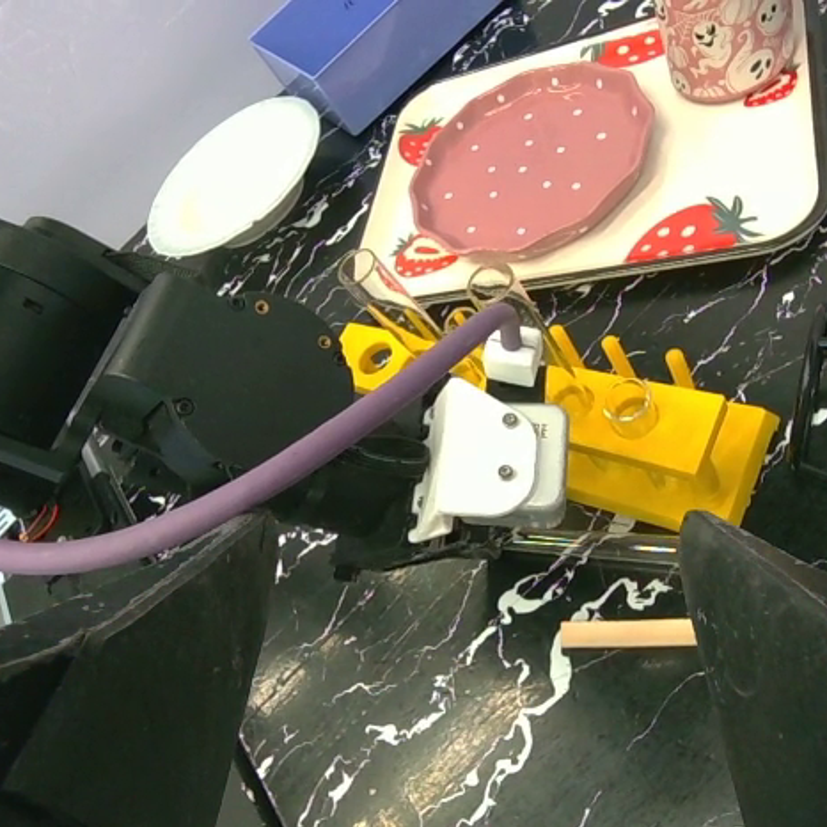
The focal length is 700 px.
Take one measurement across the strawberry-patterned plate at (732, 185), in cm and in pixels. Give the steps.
Real size ≈ 34.7 cm
Opposite edges: (379, 188), (822, 118)
Apparent size = √((822 - 379)² + (188 - 118)²) = 448 px
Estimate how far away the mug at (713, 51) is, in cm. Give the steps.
Real size ≈ 8.7 cm
Opposite edges: (666, 51), (794, 51)
Apparent size = 794 - 666 = 128 px
Depth = focal length × real size / apparent size = 700 × 8.7 / 128 = 47.6 cm
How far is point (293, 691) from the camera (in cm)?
42.4
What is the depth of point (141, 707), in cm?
9.0
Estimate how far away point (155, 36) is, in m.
0.734
